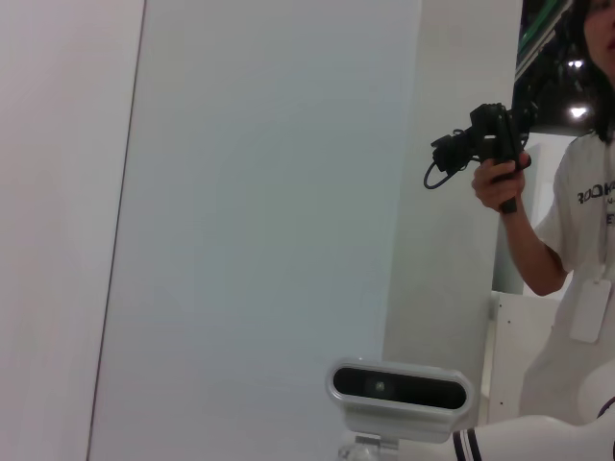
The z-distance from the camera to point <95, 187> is 0.76 m.
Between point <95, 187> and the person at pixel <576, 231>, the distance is 0.82 m.
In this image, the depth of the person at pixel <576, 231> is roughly 1.06 m.
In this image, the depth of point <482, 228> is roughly 1.87 m.
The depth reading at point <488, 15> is 1.96 m.
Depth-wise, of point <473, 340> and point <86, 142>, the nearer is point <86, 142>.
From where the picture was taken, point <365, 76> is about 0.83 m away.
